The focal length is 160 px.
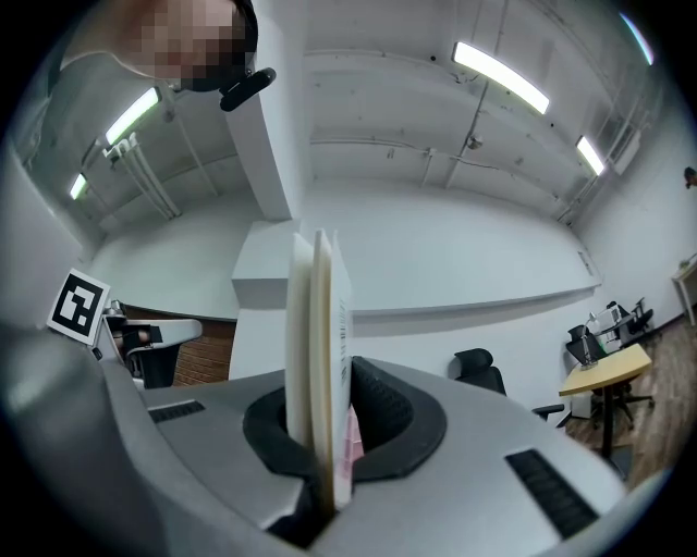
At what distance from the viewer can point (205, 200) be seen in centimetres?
177.9

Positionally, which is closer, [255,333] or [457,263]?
[255,333]

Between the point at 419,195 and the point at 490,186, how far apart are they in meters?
1.28

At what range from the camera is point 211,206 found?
1.70 m

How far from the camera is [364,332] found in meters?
1.11

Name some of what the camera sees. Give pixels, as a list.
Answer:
- notebook (318, 360)

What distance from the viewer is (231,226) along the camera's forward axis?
1.48 m

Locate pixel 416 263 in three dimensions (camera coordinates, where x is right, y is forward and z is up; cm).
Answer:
(52.3, 124.4, 10.2)

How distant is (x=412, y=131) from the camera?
1.49 metres

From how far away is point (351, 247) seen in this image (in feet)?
4.29

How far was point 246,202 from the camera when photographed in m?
1.68

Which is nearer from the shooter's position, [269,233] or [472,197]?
[269,233]

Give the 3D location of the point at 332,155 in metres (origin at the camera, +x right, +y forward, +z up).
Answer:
(-0.201, 1.618, 1.391)

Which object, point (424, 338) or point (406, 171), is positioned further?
point (406, 171)

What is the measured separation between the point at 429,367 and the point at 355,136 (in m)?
2.34

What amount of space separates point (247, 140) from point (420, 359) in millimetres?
1737

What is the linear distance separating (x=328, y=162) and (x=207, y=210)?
167.3 centimetres

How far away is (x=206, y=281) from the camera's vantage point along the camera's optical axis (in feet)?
3.78
